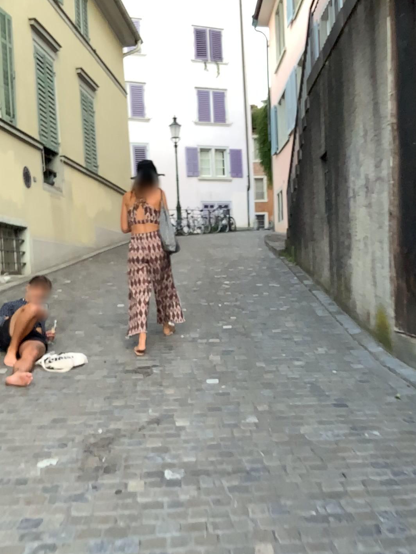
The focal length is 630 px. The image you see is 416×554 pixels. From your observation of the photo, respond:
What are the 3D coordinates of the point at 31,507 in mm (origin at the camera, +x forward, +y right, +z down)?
(2701, -761, 997)

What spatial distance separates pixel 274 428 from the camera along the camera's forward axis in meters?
3.61

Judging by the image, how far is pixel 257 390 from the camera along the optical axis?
14.1 feet

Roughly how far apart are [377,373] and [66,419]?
230 cm

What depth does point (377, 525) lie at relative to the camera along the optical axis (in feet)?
8.26

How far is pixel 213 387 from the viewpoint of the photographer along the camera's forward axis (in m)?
4.38

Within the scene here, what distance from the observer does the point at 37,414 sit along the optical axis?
12.7ft

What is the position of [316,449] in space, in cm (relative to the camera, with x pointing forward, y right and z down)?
(331, 57, 91)

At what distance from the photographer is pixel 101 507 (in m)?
2.71

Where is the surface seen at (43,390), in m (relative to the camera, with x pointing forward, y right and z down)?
(4.32, -1.13, 0.78)

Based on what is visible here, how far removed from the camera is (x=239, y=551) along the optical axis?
92.4 inches

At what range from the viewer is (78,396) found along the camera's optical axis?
4.21 metres

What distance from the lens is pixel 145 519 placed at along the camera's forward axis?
8.54 ft
